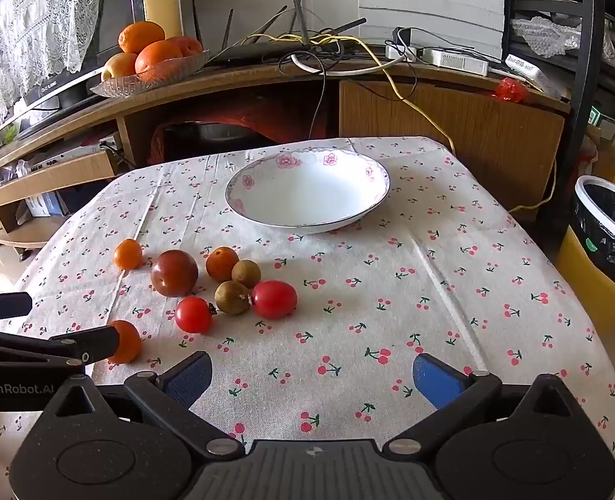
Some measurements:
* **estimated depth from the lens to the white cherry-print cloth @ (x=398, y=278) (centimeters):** 26
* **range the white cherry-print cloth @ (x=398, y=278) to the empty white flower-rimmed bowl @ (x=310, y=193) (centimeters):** 16
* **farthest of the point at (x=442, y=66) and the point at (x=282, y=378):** point at (x=442, y=66)
